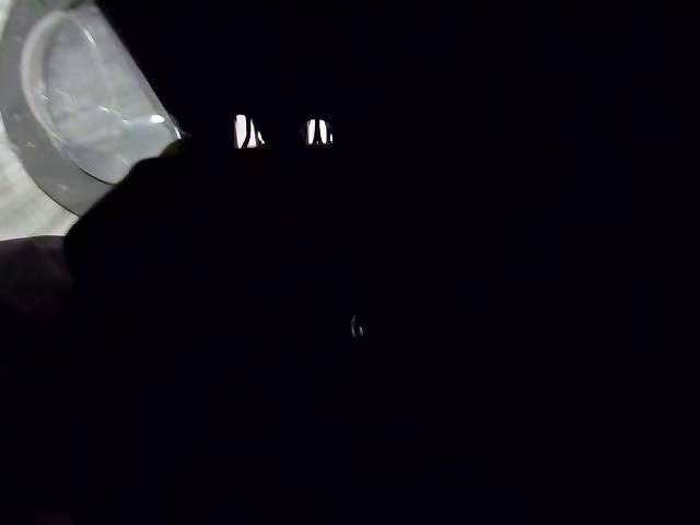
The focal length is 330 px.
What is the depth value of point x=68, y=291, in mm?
110 millimeters
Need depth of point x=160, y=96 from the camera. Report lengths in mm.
140 millimeters
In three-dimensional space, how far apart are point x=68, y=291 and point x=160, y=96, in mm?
87 millimeters
